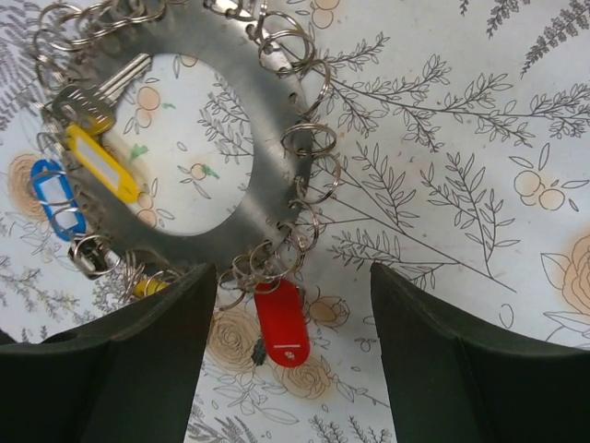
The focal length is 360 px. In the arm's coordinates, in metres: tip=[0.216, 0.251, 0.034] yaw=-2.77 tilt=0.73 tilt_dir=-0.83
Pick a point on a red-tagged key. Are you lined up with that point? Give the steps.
Red-tagged key: pixel (283, 329)
Going straight down, the gripper lands at: (306, 258)
Offset right in the picture: about -0.010 m
Offset up in the picture: about -0.036 m
Picture right, in the arm's axes = (cos(yaw), sin(yaw)) = (cos(-2.77), sin(-2.77)) = (-0.932, -0.363)
Picture up, in the arm's axes = (-sin(yaw), cos(yaw)) = (0.363, -0.932)
Move = offset right * picture right + offset up * picture up = -0.010 * (-0.932, -0.363) + (-0.036) * (0.363, -0.932) = (-0.004, 0.037) m
Target = tip + move = (0.216, 0.251) + (-0.004, 0.037) = (0.212, 0.288) m
Length of the move = sqrt((-0.004)^2 + 0.037^2) = 0.037 m
Lined up (within 0.02 m)? 0.037 >= 0.02, so no
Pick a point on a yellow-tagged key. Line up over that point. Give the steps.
Yellow-tagged key: pixel (90, 154)
Going straight down, the gripper lands at: (306, 258)
Offset right in the picture: about -0.108 m
Offset up in the picture: about 0.048 m
Picture right, in the arm's axes = (cos(yaw), sin(yaw)) = (cos(-2.77), sin(-2.77)) = (-0.932, -0.363)
Picture up, in the arm's axes = (-sin(yaw), cos(yaw)) = (0.363, -0.932)
Move = offset right * picture right + offset up * picture up = -0.108 * (-0.932, -0.363) + 0.048 * (0.363, -0.932) = (0.118, -0.006) m
Target = tip + move = (0.216, 0.251) + (0.118, -0.006) = (0.334, 0.245) m
Length of the move = sqrt(0.118^2 + (-0.006)^2) = 0.118 m
Already lined up (within 0.02 m)? 0.118 >= 0.02, so no
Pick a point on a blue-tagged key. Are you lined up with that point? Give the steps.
Blue-tagged key: pixel (52, 188)
Going straight down, the gripper lands at: (306, 258)
Offset right in the picture: about -0.148 m
Offset up in the picture: about 0.029 m
Picture right, in the arm's axes = (cos(yaw), sin(yaw)) = (cos(-2.77), sin(-2.77)) = (-0.932, -0.363)
Picture up, in the arm's axes = (-sin(yaw), cos(yaw)) = (0.363, -0.932)
Move = offset right * picture right + offset up * picture up = -0.148 * (-0.932, -0.363) + 0.029 * (0.363, -0.932) = (0.148, 0.027) m
Target = tip + move = (0.216, 0.251) + (0.148, 0.027) = (0.364, 0.278) m
Length of the move = sqrt(0.148^2 + 0.027^2) = 0.150 m
Lined up (within 0.02 m)? 0.150 >= 0.02, so no
